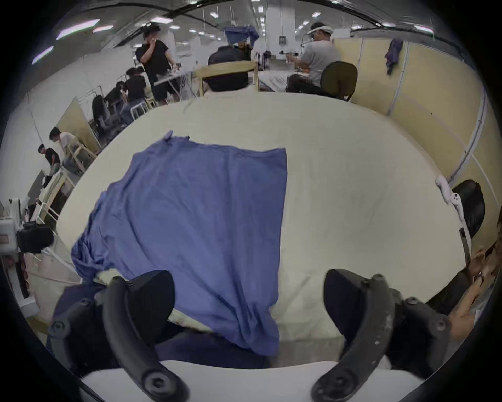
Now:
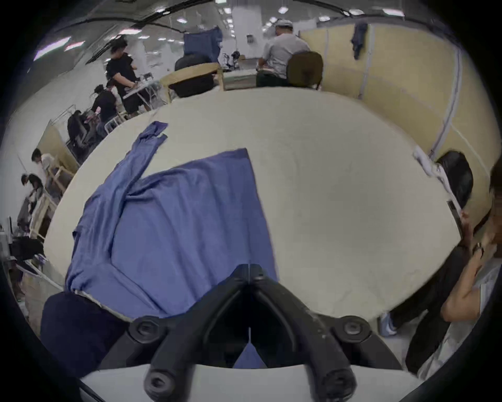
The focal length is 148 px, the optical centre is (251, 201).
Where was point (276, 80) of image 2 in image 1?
[310, 87]
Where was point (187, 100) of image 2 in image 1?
[222, 96]
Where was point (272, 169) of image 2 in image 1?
[313, 182]
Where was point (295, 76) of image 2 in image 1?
[330, 85]
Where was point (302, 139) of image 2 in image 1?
[339, 154]
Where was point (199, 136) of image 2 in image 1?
[240, 137]
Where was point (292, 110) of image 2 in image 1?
[328, 122]
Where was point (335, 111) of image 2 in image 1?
[367, 128]
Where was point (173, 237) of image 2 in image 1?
[218, 236]
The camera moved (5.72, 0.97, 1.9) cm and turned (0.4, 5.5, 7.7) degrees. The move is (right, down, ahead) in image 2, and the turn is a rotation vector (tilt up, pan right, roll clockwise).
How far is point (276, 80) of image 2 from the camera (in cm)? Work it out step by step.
Same point in image 1: (310, 87)
Lens distortion: too large to triangulate
Estimated depth ~ 117.4 cm
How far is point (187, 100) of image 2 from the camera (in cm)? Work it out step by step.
Same point in image 1: (222, 96)
Lens distortion: too large to triangulate
Estimated depth ~ 76.3 cm
